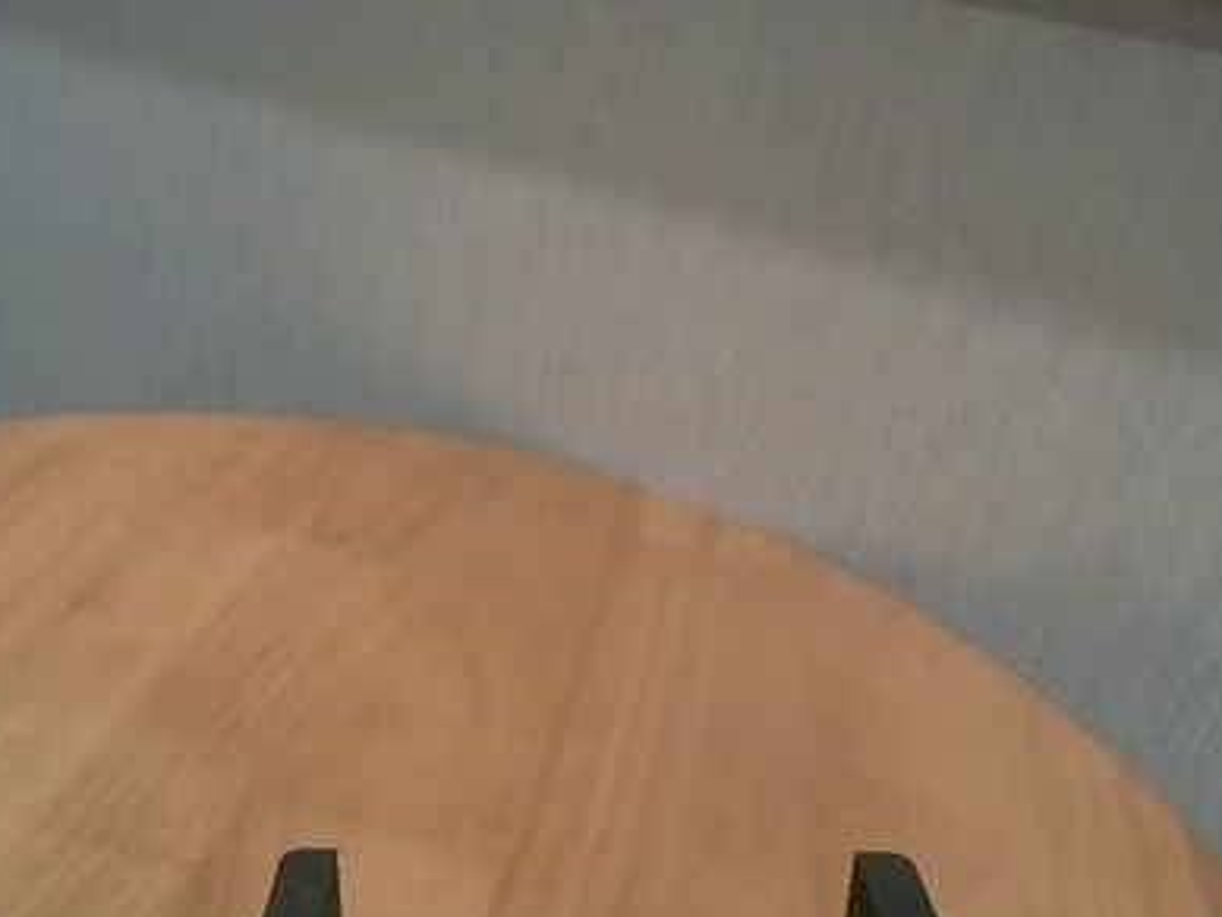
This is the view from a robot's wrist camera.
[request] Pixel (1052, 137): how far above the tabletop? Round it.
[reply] It's 0.17 metres up.
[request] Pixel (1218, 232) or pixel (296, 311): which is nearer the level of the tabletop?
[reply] Pixel (296, 311) is lower.
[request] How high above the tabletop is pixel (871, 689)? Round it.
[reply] It's 0.00 metres up.
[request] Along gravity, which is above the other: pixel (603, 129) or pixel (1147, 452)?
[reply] Pixel (603, 129) is higher.
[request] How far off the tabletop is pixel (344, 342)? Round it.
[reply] Its height is 0.02 metres.
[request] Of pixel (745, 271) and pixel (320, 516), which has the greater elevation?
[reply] Pixel (745, 271) is higher.
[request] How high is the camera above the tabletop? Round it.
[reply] It's 0.24 metres up.
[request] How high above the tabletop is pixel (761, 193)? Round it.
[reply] It's 0.13 metres up.
